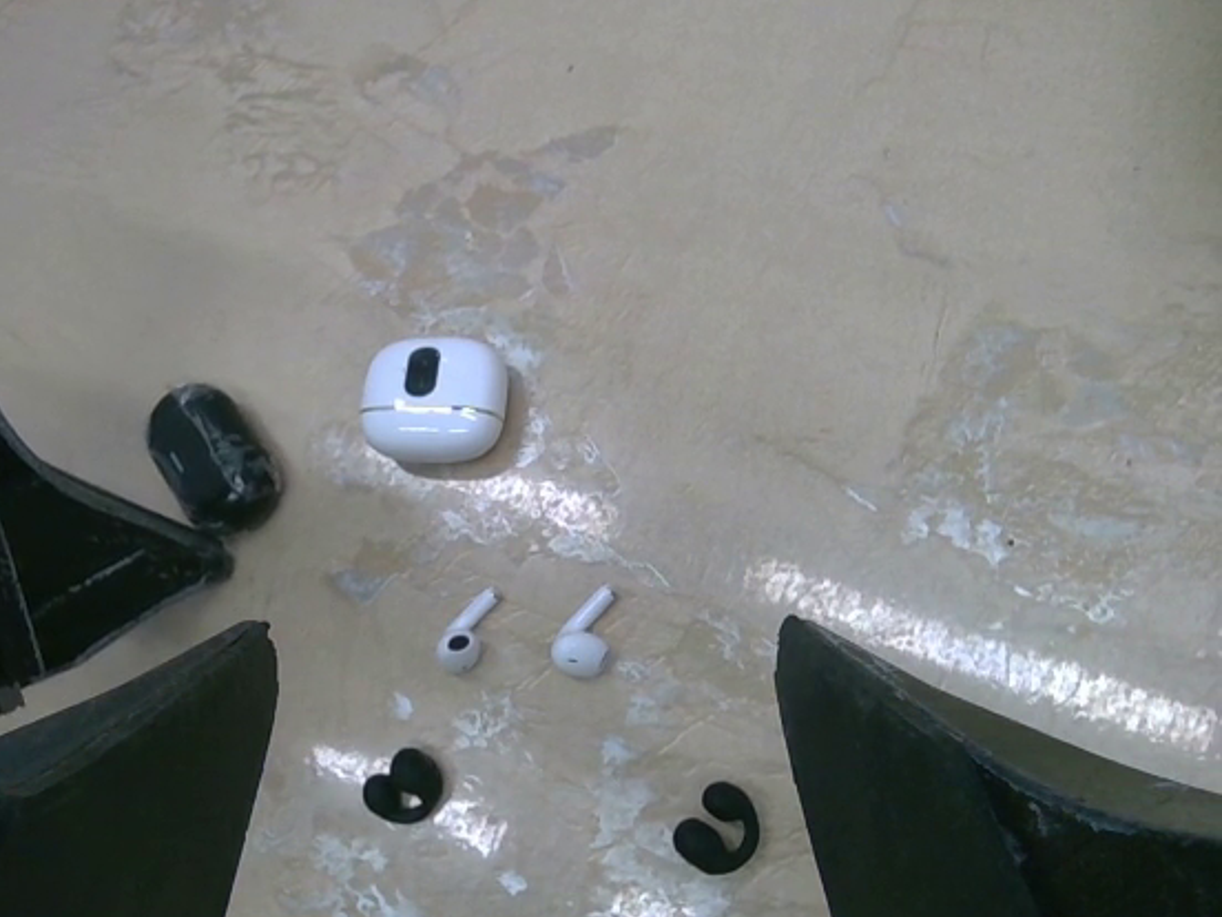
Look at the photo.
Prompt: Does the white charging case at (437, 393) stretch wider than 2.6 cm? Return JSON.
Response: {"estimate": true}

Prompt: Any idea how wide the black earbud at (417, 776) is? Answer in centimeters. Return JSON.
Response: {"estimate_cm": 2.6}

